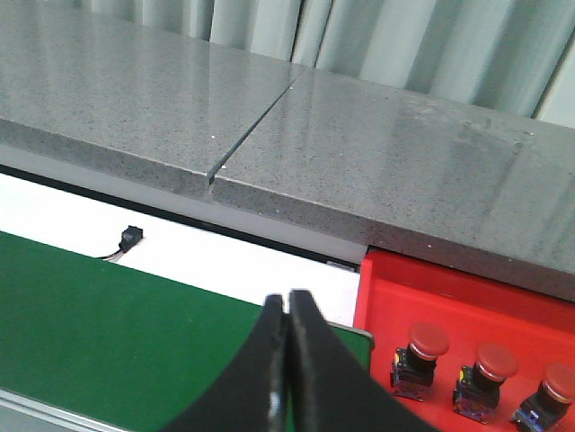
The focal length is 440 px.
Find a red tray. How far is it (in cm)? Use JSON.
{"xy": [404, 292], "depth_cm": 58.4}
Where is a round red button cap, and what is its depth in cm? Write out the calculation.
Location: (428, 337)
Edges: (410, 339), (447, 339)
Size in pixels = 447 - 410 = 37 px
Actual size ≈ 3.6 cm
Distance = focal length · actual size / size in pixels = 440 · 3.6 / 37 = 42.8 cm
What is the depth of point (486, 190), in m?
0.68
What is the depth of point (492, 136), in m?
0.90
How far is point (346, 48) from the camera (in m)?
1.10
